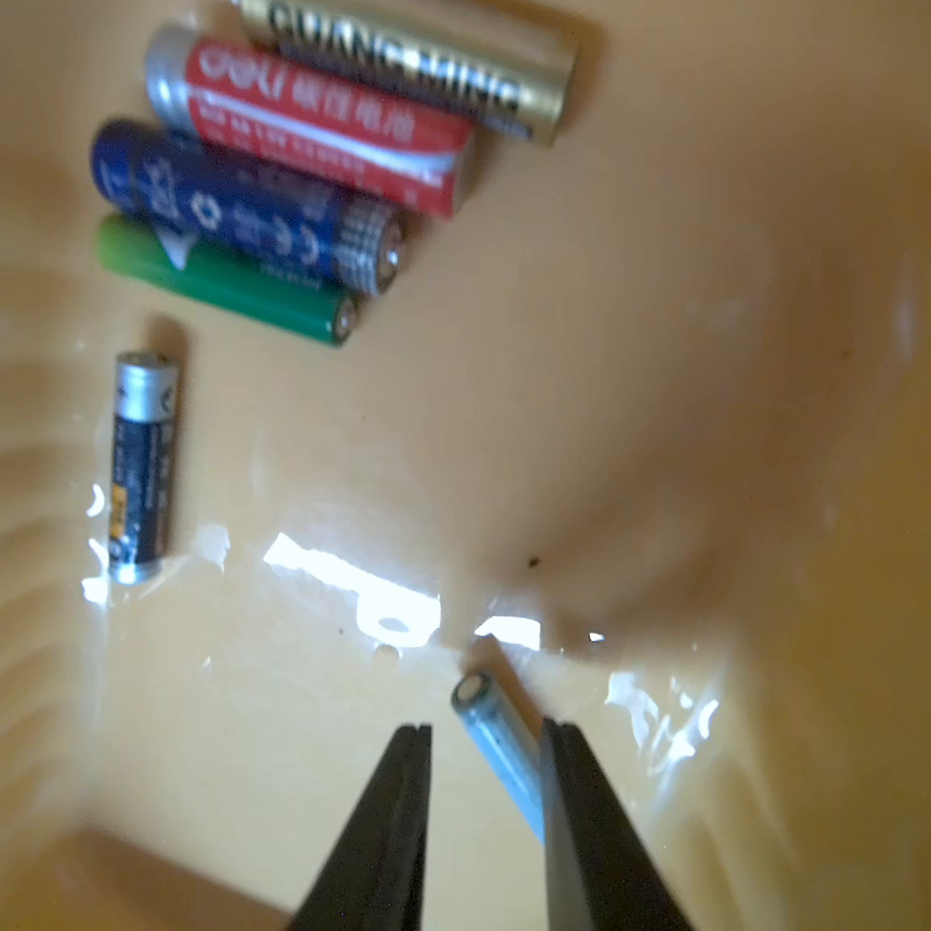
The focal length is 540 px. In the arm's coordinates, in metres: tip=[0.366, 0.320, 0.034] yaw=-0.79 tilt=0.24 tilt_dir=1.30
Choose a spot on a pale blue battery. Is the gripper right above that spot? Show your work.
Pale blue battery: at (496, 735)
Where the gripper would land: (488, 694)
Gap right in the picture ≈ 0.002 m
Gap up in the picture ≈ -0.008 m
Picture right, in the arm's axes = (cos(yaw), sin(yaw)) = (cos(-0.79), sin(-0.79)) = (0.704, -0.710)
Picture up, in the arm's axes = (-sin(yaw), cos(yaw)) = (0.710, 0.704)
Move = gap right × picture right + gap up × picture up = 0.002 × (0.704, -0.710) + (-0.008) × (0.710, 0.704) = (-0.004, -0.007) m
Goal = tip + move = (0.366, 0.320) + (-0.004, -0.007) = (0.362, 0.313) m
Length of the move = √((-0.004)² + (-0.007)²) = 0.008 m
Lined up (within 0.02 m)? 0.008 < 0.02, so yes
